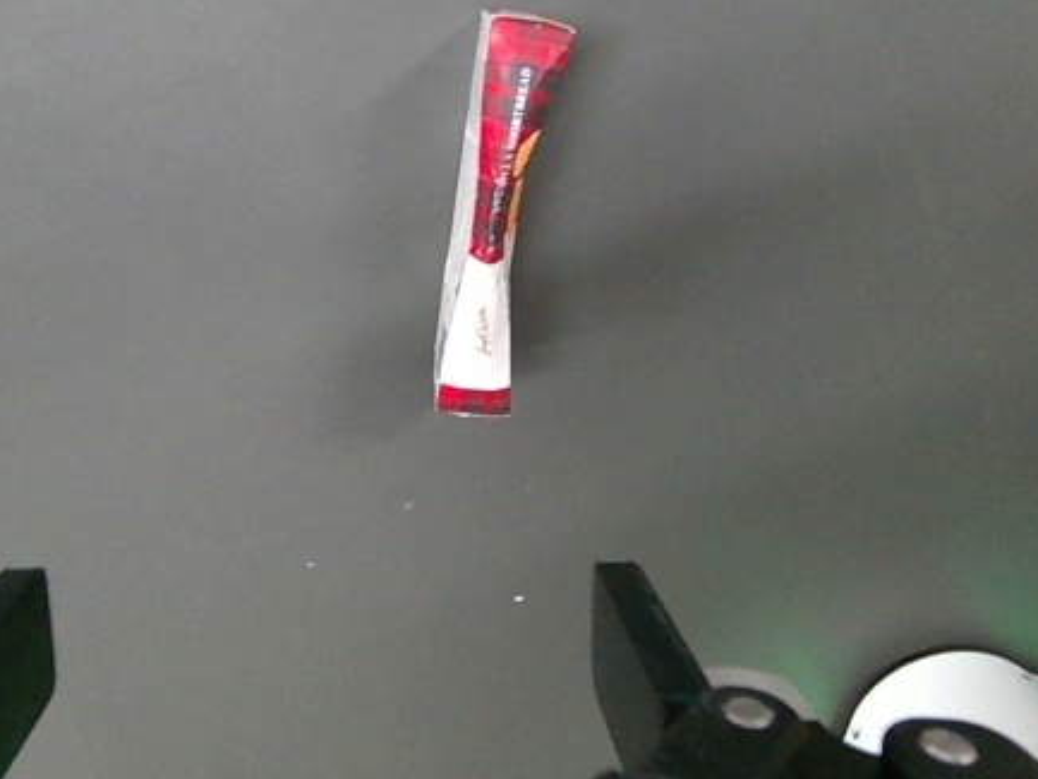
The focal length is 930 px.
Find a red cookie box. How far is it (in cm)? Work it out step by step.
Location: (502, 216)
Edge pixels: (472, 414), (529, 15)
Size in pixels = sqrt((529 - 472)^2 + (414 - 15)^2) = 403 px
True size ≈ 20.9 cm
Depth = focal length * true size / size in pixels = 930 * 20.9 / 403 = 48.2 cm
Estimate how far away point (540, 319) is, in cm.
59.8
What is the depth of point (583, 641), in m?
0.672
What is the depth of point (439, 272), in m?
0.589
